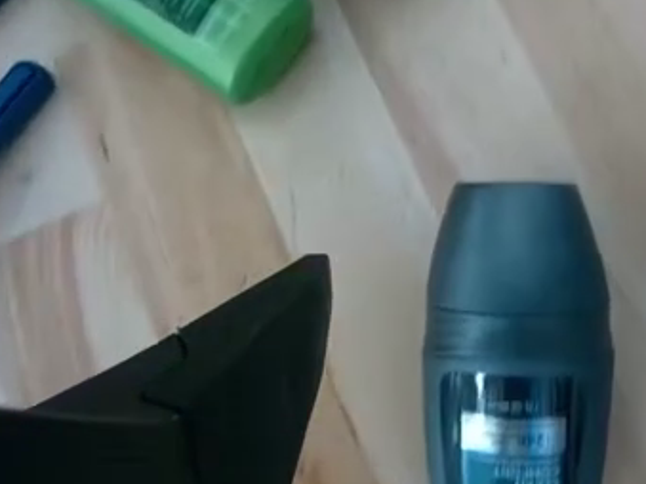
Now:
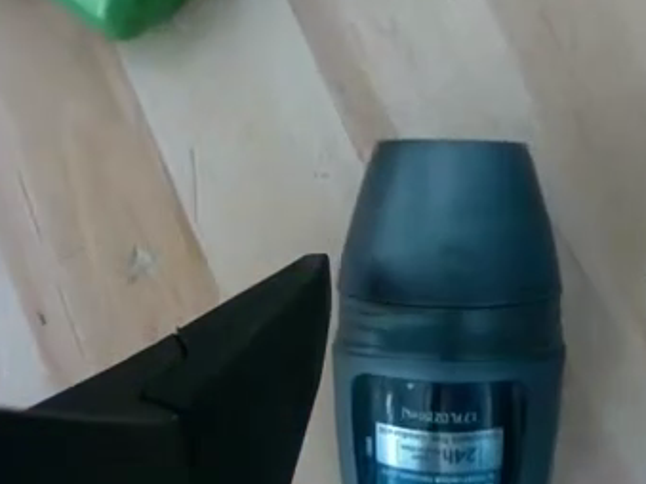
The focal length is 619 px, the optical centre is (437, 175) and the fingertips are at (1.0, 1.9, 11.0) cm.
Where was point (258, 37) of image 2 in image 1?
[344, 100]
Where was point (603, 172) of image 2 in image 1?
[640, 208]
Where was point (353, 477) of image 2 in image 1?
[440, 462]
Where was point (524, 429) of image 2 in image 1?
[583, 419]
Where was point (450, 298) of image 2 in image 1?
[515, 308]
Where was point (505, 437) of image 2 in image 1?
[568, 425]
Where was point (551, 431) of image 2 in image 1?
[604, 422]
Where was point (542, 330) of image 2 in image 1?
[593, 335]
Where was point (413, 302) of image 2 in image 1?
[485, 312]
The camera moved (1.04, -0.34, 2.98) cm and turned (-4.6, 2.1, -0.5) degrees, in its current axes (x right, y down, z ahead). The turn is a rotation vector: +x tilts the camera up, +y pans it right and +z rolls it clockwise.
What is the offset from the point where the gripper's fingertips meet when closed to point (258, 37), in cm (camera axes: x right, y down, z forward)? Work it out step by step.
Same point in image 1: (344, 100)
Lens distortion: small
Corrected for the turn = (344, 100) rotated by (4.6, -2.1, 0.5) degrees = (320, 47)
Shift in x = 320 − 258 = 62 px
Pixels from centre = 320 − 437 = -117 px
Depth = (focal length × move right − pixels from centre × move ahead) ÷ shift = (619 × 1.04 − (-117) × 2.98) ÷ 62 = (643.76 − (-348.66)) ÷ 62 = 992.42 ÷ 62 = 16.0 cm
Right of the camera = (x − centre x) × depth ÷ focal length = (258 − 437) × 16.0 ÷ 619 = -4.6 cm
Down from the camera = (y − centre y) × depth ÷ focal length = (37 − 175) × 16.0 ÷ 619 = -3.6 cm
From the fingertips = (right, down, depth) − fingertips = (-4.6, -3.6, 16.0) − (1.0, 1.9, 11.0) = (-5.6, -5.5, 5.0) cm
Would the fingertips close on that exact spot? no
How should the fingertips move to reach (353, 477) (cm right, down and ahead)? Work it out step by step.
Same point in image 1: (440, 462)
Lens distortion: small
Corrected for the turn = (440, 462) rotated by (4.6, -2.1, 0.5) degrees = (415, 404)
Shift in y = 404 − 477 = -73 px
Pixels from centre = 404 − 175 = 229 px
Depth = (focal length × move down − pixels from centre × move ahead) ÷ shift = (619 × (-0.34) − 229 × 2.98) ÷ (-73) = (-210.46 − 682.42) ÷ (-73) = -892.88 ÷ (-73) = 12.2 cm
Right of the camera = (x − centre x) × depth ÷ focal length = (353 − 437) × 12.2 ÷ 619 = -1.7 cm
Down from the camera = (y − centre y) × depth ÷ focal length = (477 − 175) × 12.2 ÷ 619 = 6.0 cm
From the fingertips = (right, down, depth) − fingertips = (-1.7, 6.0, 12.2) − (1.0, 1.9, 11.0) = (-2.7, 4.1, 1.2) cm
Would the fingertips close on that exact spot? no
